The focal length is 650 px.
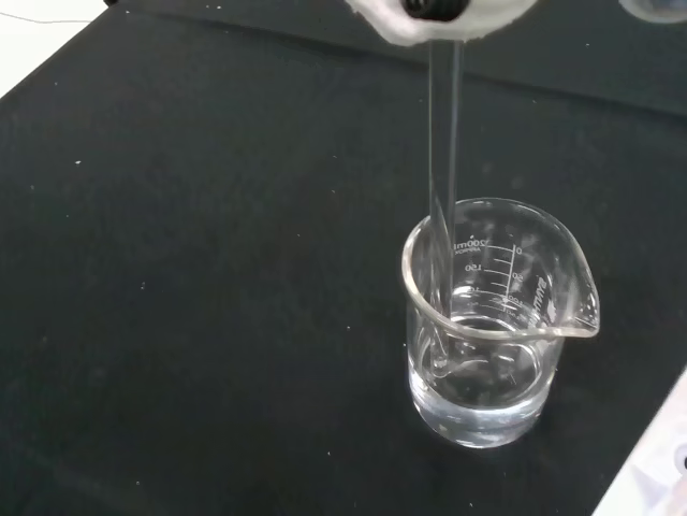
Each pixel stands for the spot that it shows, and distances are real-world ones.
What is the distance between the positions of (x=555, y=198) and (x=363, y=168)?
12.0 centimetres

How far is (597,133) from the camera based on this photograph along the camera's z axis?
42.7cm

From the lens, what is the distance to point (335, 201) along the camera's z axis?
408 mm

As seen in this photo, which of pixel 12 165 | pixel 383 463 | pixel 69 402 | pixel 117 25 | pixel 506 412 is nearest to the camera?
pixel 506 412

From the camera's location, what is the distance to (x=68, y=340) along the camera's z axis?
359 mm

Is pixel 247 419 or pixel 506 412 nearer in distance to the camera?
pixel 506 412

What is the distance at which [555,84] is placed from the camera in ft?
1.513

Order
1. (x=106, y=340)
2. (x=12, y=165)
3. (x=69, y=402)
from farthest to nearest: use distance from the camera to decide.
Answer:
(x=12, y=165)
(x=106, y=340)
(x=69, y=402)

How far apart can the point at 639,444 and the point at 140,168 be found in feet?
1.108

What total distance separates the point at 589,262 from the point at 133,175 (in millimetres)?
291

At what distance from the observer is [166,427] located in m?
0.322

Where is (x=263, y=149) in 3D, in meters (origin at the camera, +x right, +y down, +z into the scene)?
(-0.056, -0.074, 0.444)

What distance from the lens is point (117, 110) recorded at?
0.483m

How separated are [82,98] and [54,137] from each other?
44 mm

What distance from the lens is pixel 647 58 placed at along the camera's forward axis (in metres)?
0.471

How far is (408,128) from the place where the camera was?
44.5cm

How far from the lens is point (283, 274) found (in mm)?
375

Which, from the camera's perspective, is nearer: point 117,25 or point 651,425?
point 651,425

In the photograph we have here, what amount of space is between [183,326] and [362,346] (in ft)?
0.326

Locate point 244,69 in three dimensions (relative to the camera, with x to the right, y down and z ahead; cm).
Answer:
(-7.8, -14.5, 50.2)

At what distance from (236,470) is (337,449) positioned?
1.87 inches

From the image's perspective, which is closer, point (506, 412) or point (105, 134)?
point (506, 412)

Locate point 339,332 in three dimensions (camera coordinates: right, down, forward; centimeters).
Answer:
(-0.4, 3.9, 34.7)
